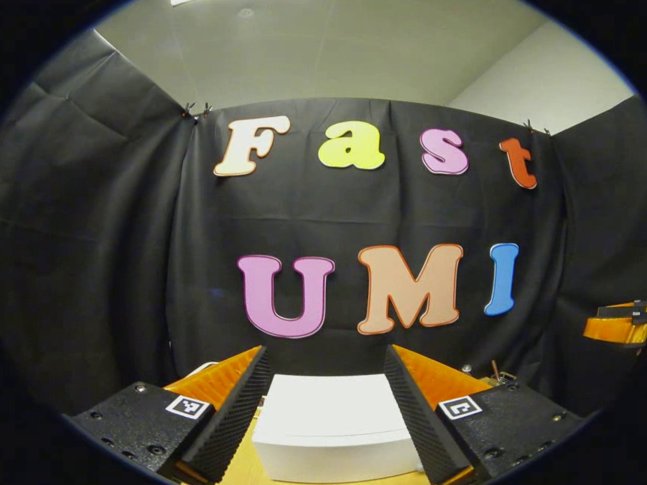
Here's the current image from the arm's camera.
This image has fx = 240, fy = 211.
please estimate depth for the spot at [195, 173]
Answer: 0.800 m
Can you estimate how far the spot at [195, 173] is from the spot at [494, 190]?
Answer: 1.114 m
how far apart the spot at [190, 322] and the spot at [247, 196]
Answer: 0.532 m
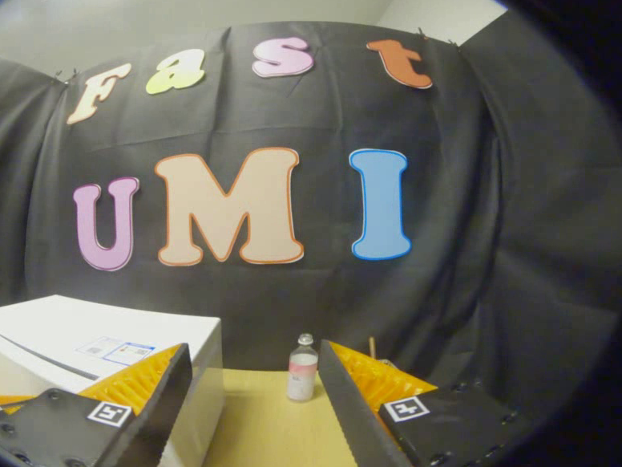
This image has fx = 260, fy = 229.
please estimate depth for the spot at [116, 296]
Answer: 0.556 m
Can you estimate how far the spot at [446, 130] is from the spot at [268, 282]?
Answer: 0.697 m
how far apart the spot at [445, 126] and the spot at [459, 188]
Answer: 0.212 m
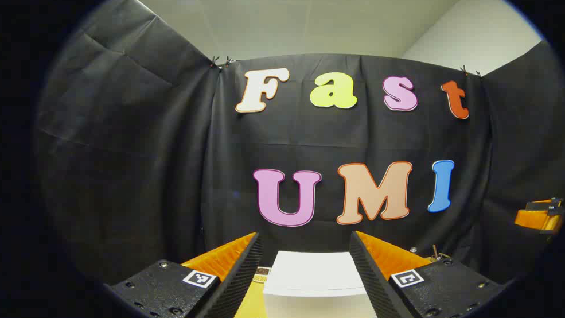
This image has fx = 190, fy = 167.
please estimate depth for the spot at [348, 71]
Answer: 0.787 m
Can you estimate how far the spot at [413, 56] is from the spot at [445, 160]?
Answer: 1.831 m
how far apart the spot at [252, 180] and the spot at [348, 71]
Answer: 0.770 m
